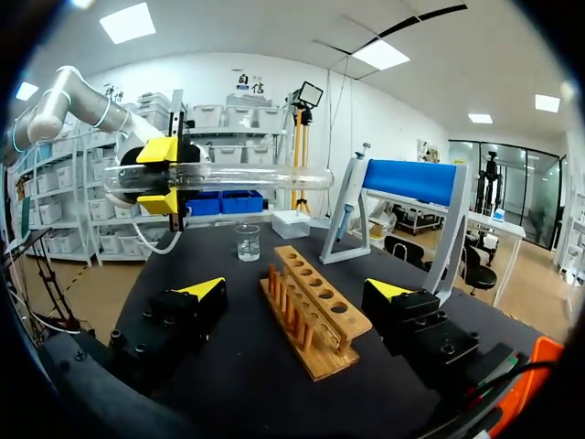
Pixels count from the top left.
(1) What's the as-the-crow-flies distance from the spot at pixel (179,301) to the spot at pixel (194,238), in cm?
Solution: They're about 62.4 centimeters apart.
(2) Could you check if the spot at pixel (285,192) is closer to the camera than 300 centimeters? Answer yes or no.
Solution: yes
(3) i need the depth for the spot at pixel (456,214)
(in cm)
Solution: It's roughly 20.7 centimeters from the lens.
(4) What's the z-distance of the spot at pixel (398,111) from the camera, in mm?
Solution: The spot at pixel (398,111) sits about 3133 millimeters away.
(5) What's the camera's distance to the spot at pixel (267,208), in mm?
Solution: Its depth is about 2055 millimeters.
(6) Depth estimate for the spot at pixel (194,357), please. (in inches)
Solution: The spot at pixel (194,357) sits about 7.2 inches away.
